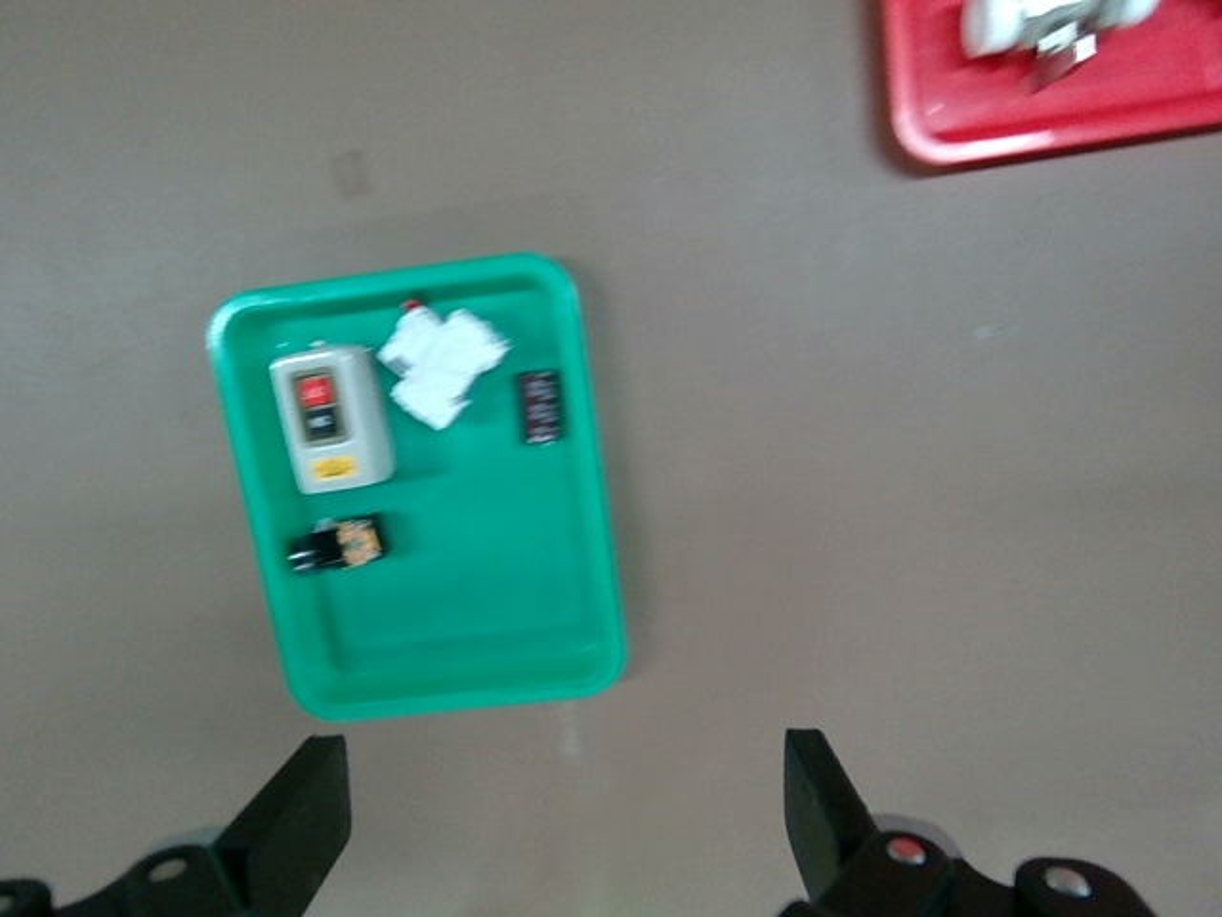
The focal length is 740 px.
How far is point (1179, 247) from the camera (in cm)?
51.7
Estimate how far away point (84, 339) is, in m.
0.547
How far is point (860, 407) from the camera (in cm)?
54.5
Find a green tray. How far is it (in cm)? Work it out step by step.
Location: (459, 629)
Opposite edges: (386, 272), (449, 709)
Apparent size = √((449 − 386)² + (709 − 272)²) = 442 px
Physical size ≈ 32.9 cm
Distance from the camera = focal length × physical size ÷ apparent size = 740 × 32.9 ÷ 442 = 55.1 cm
